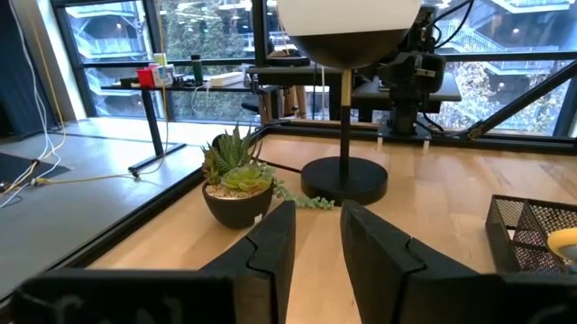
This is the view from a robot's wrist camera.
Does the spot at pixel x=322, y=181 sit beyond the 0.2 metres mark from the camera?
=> yes
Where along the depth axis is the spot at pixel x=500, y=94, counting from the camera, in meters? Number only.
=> 2.98
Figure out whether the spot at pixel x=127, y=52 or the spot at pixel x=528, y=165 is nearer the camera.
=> spot at pixel x=528, y=165
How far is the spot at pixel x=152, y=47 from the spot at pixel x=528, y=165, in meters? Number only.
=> 4.34
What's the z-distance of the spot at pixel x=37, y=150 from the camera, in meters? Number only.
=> 3.37
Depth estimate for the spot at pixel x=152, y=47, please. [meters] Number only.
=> 3.88
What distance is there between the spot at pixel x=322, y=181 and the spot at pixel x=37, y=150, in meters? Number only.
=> 4.18
